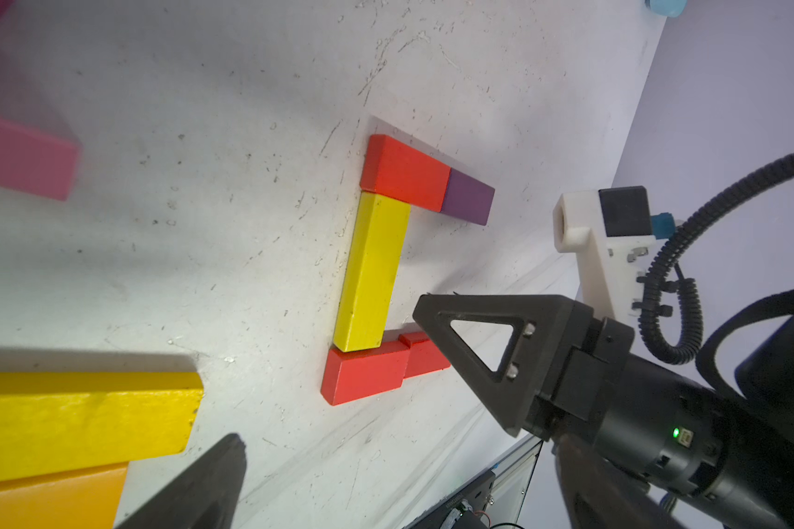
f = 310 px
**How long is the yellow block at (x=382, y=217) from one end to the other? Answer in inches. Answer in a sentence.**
Tip to tip, the yellow block at (x=382, y=217) measures about 3.5 inches.

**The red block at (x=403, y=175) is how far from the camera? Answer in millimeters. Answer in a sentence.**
Measured from the camera, the red block at (x=403, y=175) is 182 millimeters away.

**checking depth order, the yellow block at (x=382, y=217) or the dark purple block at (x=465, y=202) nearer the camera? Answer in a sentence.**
The yellow block at (x=382, y=217) and the dark purple block at (x=465, y=202) differ in depth, and the closer of them is the yellow block.

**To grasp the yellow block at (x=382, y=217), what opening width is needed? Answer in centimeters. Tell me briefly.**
The yellow block at (x=382, y=217) has a width of 3.1 centimeters.

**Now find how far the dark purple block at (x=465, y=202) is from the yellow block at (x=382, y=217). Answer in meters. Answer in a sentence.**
In the real scene, the yellow block at (x=382, y=217) and the dark purple block at (x=465, y=202) are separated by 0.078 meters, point to point.

